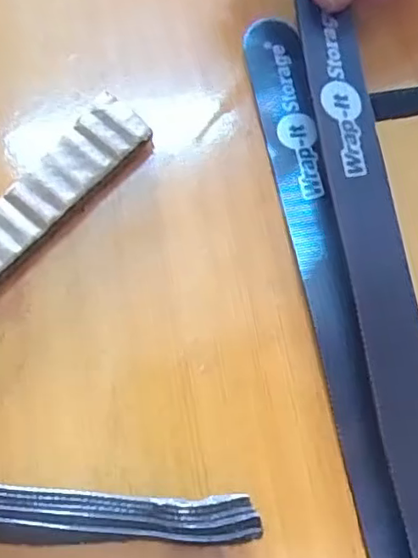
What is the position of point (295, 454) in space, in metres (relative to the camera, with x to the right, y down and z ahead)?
(0.023, 0.048, 0.165)

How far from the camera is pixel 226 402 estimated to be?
16.9cm

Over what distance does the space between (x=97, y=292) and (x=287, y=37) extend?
0.107m

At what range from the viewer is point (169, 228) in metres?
0.188

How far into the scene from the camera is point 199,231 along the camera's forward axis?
0.188 metres

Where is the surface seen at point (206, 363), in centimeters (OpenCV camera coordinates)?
(-0.1, 2.4, 17.2)

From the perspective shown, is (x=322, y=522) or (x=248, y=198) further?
(x=248, y=198)

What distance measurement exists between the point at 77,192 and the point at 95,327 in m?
0.041

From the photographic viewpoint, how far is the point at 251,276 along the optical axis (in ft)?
0.599

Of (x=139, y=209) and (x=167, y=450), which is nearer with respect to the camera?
(x=167, y=450)

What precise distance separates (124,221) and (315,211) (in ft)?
0.192

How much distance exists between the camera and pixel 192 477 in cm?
16.1

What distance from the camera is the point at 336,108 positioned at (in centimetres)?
18.3

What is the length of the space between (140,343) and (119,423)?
0.023 m

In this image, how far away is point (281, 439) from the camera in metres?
0.166

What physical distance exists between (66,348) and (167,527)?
6.1 cm

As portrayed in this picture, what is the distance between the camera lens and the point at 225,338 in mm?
175

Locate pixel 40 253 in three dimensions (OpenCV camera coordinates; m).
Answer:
(-0.050, -0.007, 0.180)

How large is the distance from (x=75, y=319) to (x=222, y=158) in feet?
0.228

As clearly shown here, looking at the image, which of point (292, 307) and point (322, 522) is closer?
point (322, 522)

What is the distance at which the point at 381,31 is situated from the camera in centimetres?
21.3
